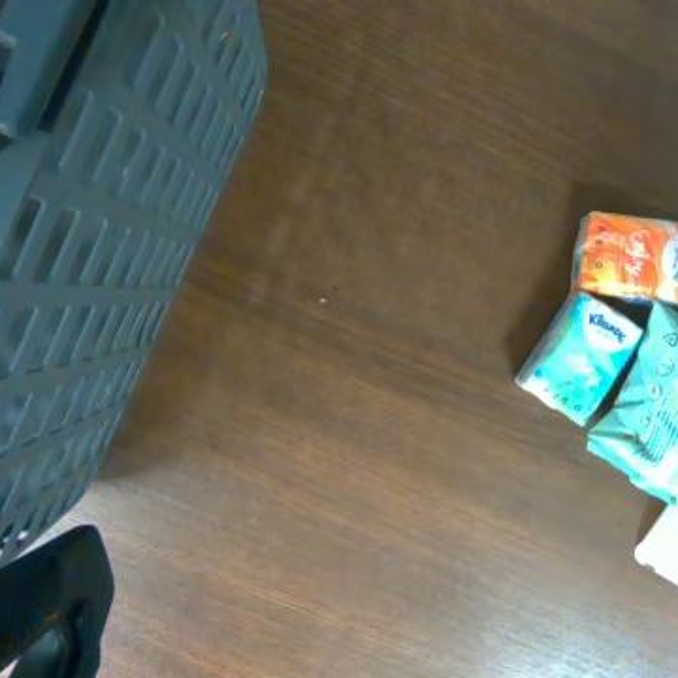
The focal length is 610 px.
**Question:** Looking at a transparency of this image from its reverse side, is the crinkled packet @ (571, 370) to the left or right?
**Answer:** left

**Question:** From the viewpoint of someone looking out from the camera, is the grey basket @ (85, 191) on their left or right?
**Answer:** left

